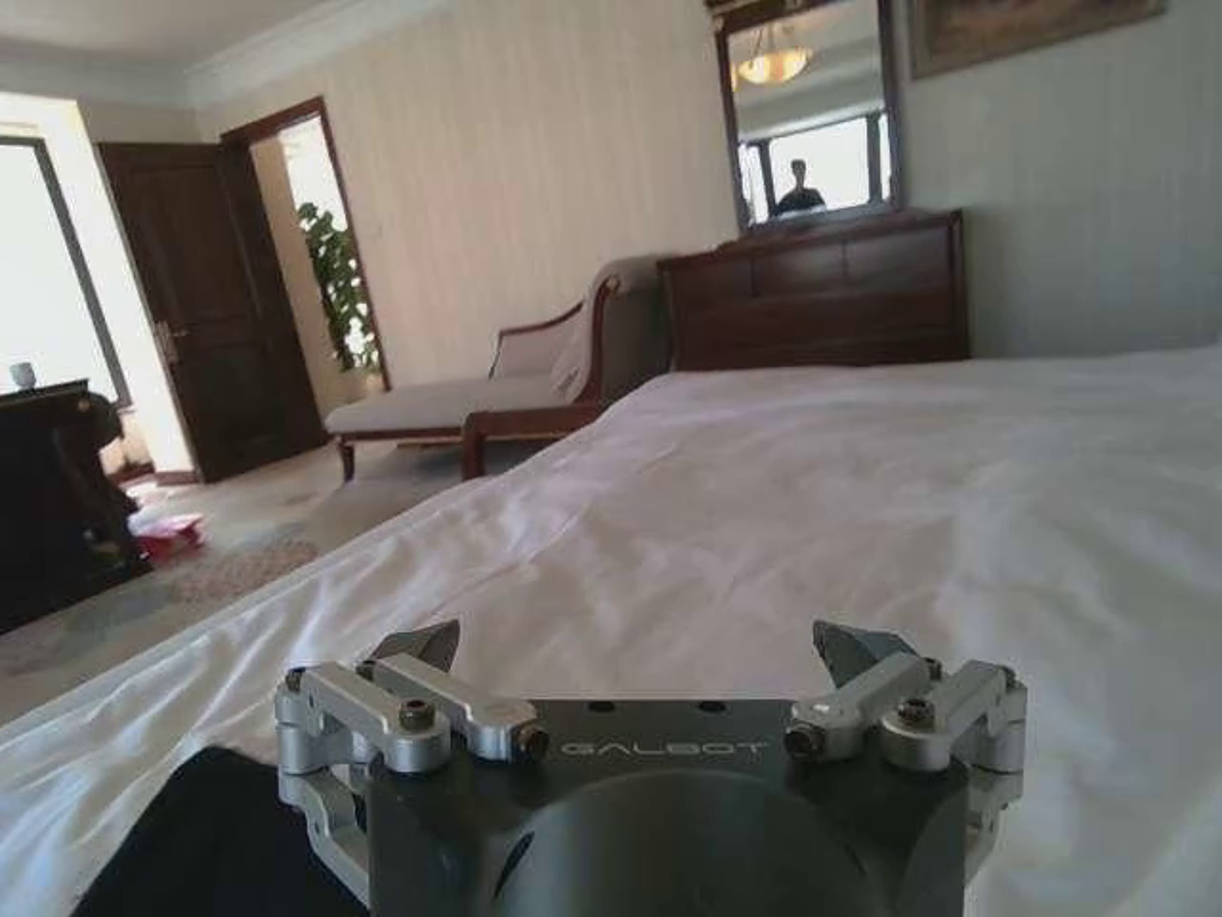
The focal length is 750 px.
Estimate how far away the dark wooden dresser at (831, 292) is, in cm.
282.4
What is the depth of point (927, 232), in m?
2.60
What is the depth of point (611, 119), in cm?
349.8
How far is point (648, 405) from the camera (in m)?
1.40
